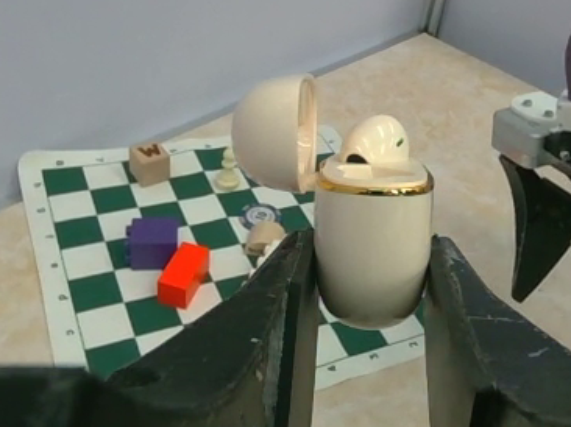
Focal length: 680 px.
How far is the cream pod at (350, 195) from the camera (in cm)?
12.7
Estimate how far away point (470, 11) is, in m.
1.07
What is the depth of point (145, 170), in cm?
65.0
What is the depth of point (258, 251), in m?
0.60
